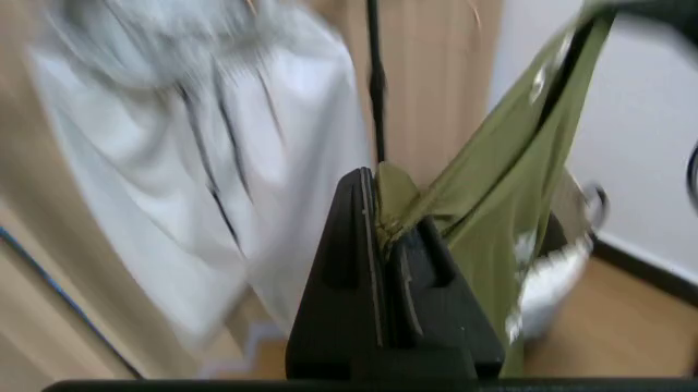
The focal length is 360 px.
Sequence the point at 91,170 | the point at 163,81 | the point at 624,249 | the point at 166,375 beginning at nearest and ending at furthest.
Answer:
the point at 163,81
the point at 91,170
the point at 166,375
the point at 624,249

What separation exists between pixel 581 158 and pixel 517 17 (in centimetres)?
50.6

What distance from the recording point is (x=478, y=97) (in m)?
1.25

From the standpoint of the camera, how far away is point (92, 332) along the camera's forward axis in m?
0.72

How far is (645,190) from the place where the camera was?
1100 millimetres

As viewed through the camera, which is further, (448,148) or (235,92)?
(448,148)

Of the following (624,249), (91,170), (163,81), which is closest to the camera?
(163,81)

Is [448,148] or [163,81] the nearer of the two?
[163,81]

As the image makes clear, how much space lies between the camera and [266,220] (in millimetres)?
467

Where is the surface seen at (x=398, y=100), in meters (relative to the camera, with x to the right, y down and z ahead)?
(0.153, -0.270, 1.018)

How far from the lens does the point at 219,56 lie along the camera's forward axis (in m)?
0.37

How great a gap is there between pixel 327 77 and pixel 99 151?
335 mm

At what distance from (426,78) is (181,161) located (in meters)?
0.79

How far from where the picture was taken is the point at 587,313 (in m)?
1.12

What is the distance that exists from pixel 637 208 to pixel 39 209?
1.55 metres

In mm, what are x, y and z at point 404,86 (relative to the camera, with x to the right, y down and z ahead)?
(167, -308, 1007)

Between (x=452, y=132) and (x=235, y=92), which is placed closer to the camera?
(x=235, y=92)

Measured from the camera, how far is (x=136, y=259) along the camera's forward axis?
1.980 ft

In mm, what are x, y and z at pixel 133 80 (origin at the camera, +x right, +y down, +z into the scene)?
(-226, -124, 381)

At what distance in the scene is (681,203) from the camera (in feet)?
3.45

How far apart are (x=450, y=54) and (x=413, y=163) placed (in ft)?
1.15

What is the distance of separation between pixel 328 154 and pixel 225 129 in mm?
123

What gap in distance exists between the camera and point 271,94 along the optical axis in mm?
367
